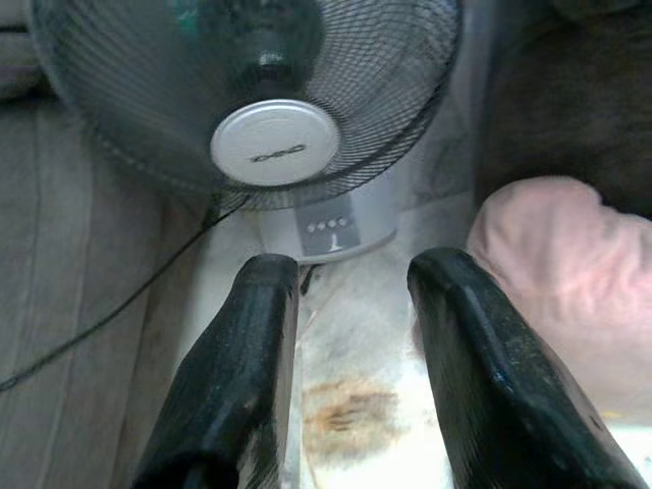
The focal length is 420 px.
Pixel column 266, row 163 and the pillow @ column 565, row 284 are 11.4 in apart.
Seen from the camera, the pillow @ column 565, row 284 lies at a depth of 14.9 in.
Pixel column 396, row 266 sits 28.4 in from the camera.
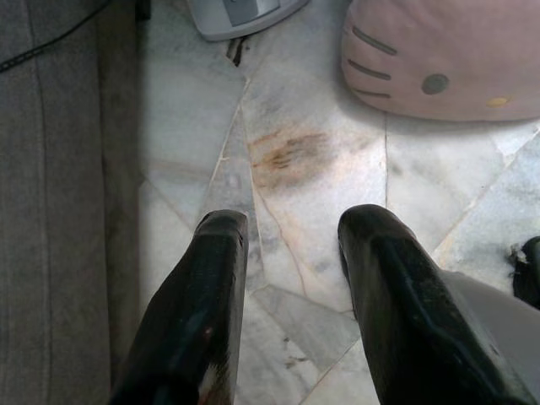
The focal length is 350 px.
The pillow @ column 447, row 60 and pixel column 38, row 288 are 20.8 in apart.
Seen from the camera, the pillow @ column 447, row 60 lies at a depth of 16.8 in.
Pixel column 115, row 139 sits 19.8 in from the camera.
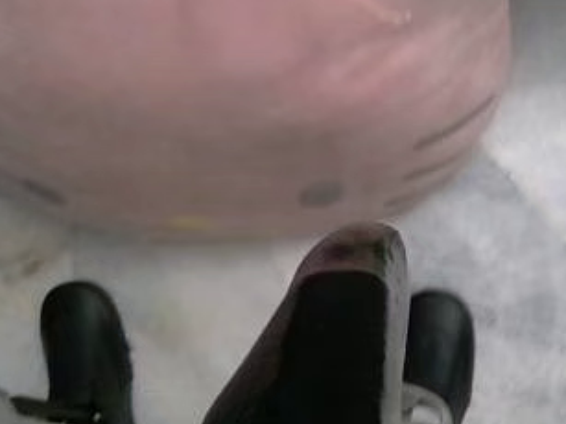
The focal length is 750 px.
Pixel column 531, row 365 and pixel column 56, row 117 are 16.5 in apart.
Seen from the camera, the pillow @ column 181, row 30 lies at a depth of 15.2 in.
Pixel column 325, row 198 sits 20.6 in from the camera.
